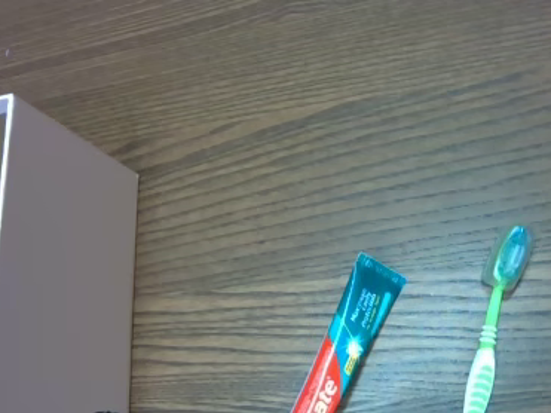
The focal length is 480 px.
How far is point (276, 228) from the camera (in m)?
0.310
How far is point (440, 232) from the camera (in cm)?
28.5
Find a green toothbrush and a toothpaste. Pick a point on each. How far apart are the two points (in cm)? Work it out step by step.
Green toothbrush: pixel (505, 266), depth ≈ 25.3 cm
Toothpaste: pixel (373, 287), depth ≈ 27.2 cm
Gap across the image ≈ 6.9 cm
Depth gap = 27.2 − 25.3 = 1.9 cm
Straight-line distance = √(gap across the image² + depth gap²) = √(6.9² + 1.9²) = 7.2 cm
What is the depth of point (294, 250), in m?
0.303
